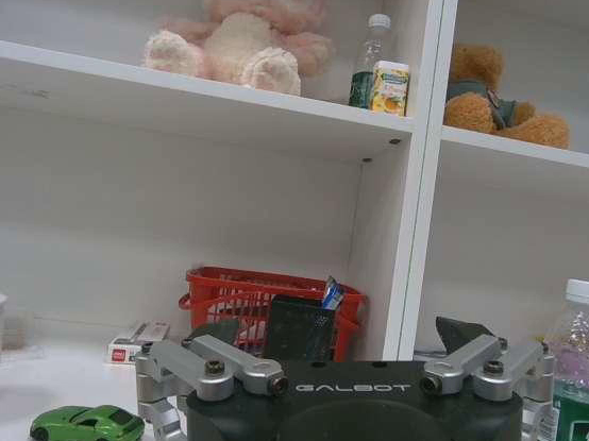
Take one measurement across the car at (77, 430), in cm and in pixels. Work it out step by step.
Actual size: about 8.2 cm
Edges: (30, 430), (144, 430)
Apparent size = 144 - 30 = 114 px
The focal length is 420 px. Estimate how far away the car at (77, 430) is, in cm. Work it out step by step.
Depth = focal length * actual size / apparent size = 420 * 8.2 / 114 = 30.2 cm
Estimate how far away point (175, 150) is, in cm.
69.7
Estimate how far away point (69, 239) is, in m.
0.67
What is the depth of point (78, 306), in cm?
67.1
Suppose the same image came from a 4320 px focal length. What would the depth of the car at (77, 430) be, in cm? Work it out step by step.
Depth = focal length * actual size / apparent size = 4320 * 8.2 / 114 = 310.7 cm
